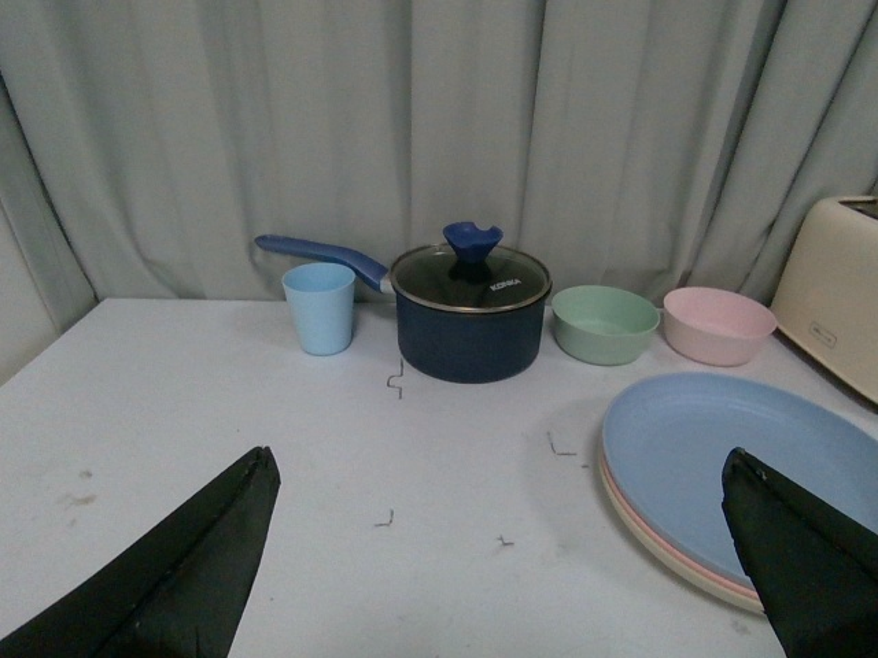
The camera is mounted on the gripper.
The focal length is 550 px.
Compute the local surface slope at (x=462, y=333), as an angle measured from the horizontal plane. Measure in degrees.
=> 83 degrees.
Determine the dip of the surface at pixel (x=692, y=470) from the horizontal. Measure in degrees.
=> 2 degrees.
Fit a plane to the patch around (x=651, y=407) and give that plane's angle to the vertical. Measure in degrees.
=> 45 degrees.
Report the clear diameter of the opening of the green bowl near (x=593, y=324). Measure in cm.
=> 11.3cm.
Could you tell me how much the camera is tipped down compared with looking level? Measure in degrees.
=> 30 degrees.
